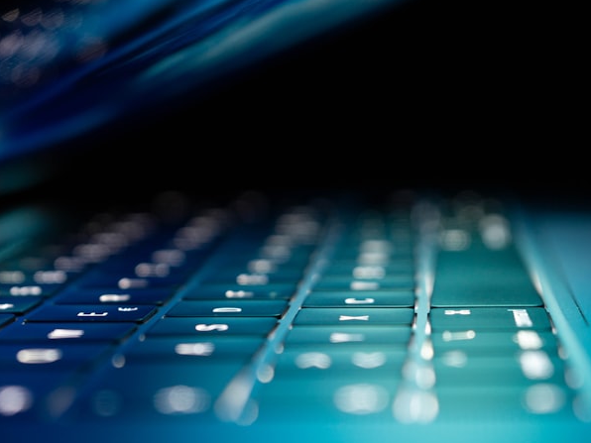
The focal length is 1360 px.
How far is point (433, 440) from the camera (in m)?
0.160
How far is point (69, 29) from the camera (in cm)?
22.2
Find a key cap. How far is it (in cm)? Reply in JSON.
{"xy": [483, 279], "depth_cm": 22.4}
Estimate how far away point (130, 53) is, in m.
0.222
